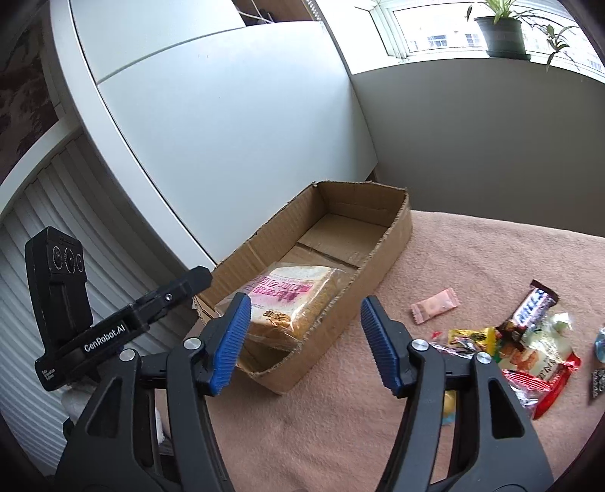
Input: Which one is more distant from the lens: the pink sachet at <435, 304> or pixel <318, 273>?
Output: pixel <318, 273>
Input: What's the depth of the box at <378, 265> in this frame? Round it. Don't use digits.
Output: twenty-two centimetres
Input: At what distance from the camera does pixel <187, 182> appear? Round it. Don't use digits.
Output: thirty centimetres
Input: Tell me how far into the scene pixel <413, 194> sits, measured from the camera. Round it. Don't use digits.
Output: seventy-four centimetres
Input: camera distance: pixel <387, 145> less than pixel <271, 280>?
Output: nope
